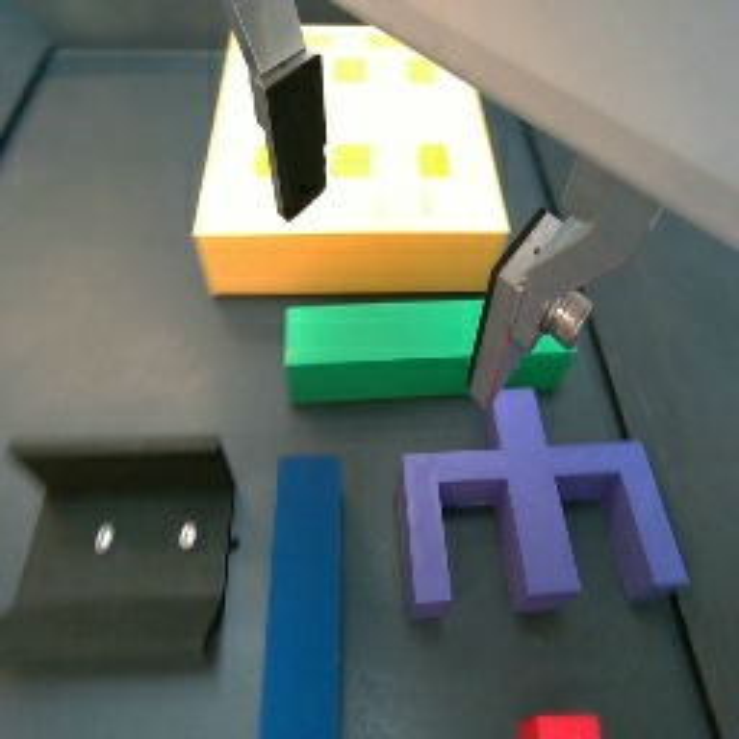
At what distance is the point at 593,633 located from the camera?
10.49 inches

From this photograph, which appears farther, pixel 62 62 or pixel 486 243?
pixel 62 62

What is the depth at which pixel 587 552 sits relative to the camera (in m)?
0.287

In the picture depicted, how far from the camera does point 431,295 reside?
0.372m

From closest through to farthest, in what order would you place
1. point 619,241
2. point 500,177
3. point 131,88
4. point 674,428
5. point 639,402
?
1. point 619,241
2. point 674,428
3. point 639,402
4. point 500,177
5. point 131,88

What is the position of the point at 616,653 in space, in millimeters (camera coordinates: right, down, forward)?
(150, 126, 262)

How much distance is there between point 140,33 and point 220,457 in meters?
0.442

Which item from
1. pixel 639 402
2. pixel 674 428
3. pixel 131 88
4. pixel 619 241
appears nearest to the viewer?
pixel 619 241

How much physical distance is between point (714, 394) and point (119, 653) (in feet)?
1.182

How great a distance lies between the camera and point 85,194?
1.360ft

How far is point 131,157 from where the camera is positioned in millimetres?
440

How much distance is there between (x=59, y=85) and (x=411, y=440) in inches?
19.12

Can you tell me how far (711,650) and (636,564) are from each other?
0.048m

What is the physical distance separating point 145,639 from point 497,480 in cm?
20.5

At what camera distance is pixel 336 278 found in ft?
1.173

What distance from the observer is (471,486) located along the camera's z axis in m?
0.280

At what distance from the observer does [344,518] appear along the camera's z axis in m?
0.292

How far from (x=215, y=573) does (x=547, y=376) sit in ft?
0.808

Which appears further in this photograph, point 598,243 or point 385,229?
point 385,229

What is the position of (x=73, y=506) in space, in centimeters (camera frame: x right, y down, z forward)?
(-18.1, 6.5, 28.1)

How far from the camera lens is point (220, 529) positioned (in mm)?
279

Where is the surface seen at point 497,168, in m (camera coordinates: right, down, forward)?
(0.137, -0.151, 0.450)
